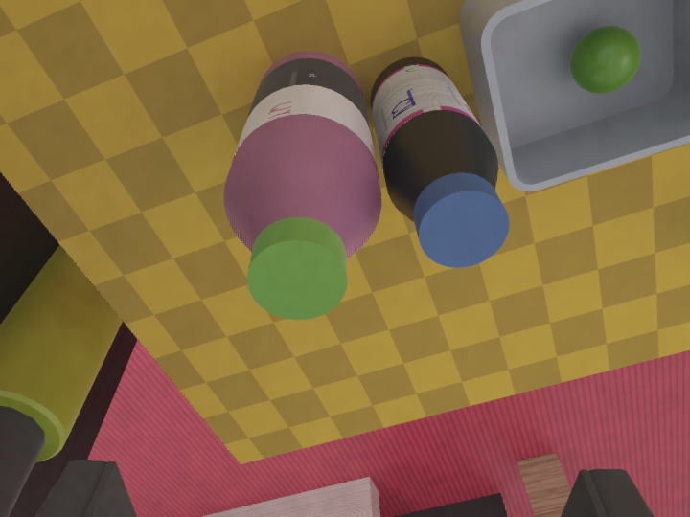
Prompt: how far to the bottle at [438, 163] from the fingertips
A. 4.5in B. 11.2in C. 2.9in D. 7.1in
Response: A. 4.5in

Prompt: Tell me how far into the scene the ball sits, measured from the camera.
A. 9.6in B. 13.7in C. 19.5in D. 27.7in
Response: A. 9.6in

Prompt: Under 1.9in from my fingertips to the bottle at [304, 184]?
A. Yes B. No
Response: B. No

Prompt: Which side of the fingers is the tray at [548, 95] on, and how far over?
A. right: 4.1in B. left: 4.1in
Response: A. right: 4.1in

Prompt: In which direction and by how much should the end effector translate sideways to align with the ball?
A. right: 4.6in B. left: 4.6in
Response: A. right: 4.6in

